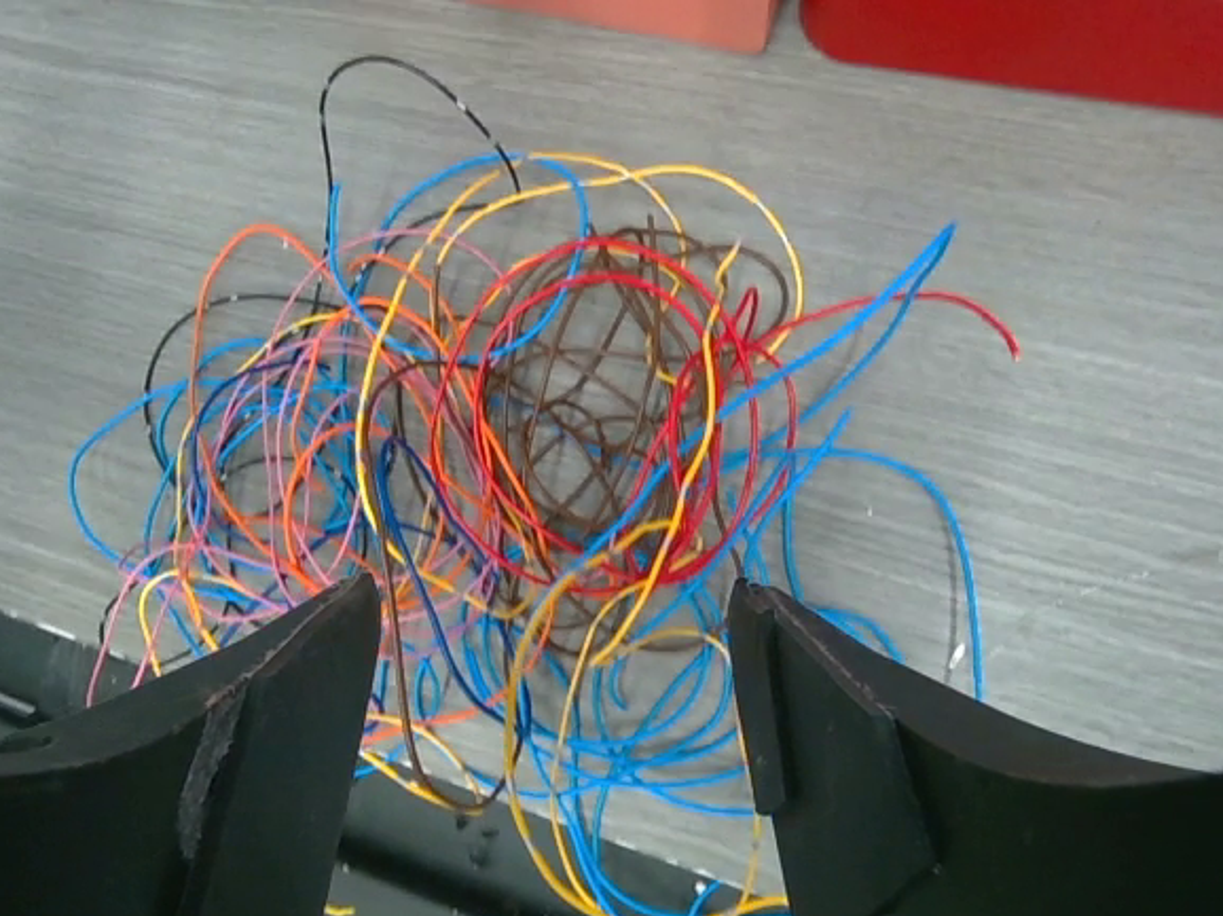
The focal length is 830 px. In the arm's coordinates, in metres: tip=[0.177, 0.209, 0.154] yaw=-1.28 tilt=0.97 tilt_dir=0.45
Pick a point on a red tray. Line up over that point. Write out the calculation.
Red tray: pixel (1171, 53)
Spot straight below the gripper: (638, 592)
Gap right in the picture ≈ 0.156 m
Gap up in the picture ≈ 0.158 m
Picture right, in the arm's axes = (cos(yaw), sin(yaw)) = (cos(-1.28), sin(-1.28)) = (0.287, -0.958)
Picture up, in the arm's axes = (-sin(yaw), cos(yaw)) = (0.958, 0.287)
Move = gap right · picture right + gap up · picture up = 0.156 · (0.287, -0.958) + 0.158 · (0.958, 0.287) = (0.196, -0.104) m
Goal = tip + move = (0.177, 0.209) + (0.196, -0.104) = (0.373, 0.105) m
Distance to move = √(0.196² + (-0.104)²) = 0.222 m
Lined up to begin with (within 0.02 m)? 0.222 ≥ 0.02, so no
